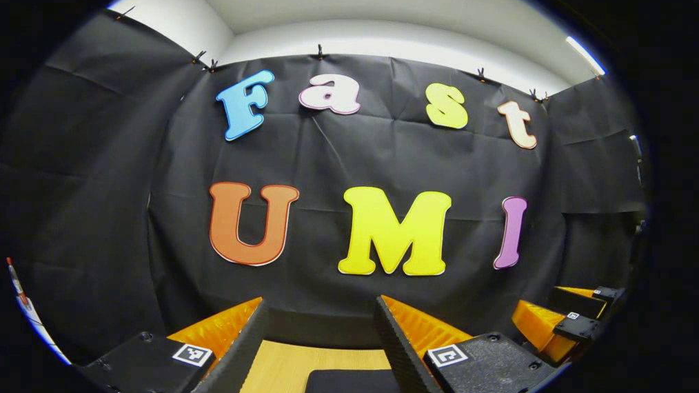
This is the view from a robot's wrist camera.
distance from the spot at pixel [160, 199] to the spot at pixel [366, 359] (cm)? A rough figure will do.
102 cm.

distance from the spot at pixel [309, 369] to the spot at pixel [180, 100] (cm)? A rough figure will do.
140 cm.

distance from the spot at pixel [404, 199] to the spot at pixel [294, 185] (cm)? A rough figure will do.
34 cm.

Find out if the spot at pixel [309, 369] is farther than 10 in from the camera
Yes.

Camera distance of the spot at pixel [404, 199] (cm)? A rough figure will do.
65 cm.

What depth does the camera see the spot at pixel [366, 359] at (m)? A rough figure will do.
0.55 m.

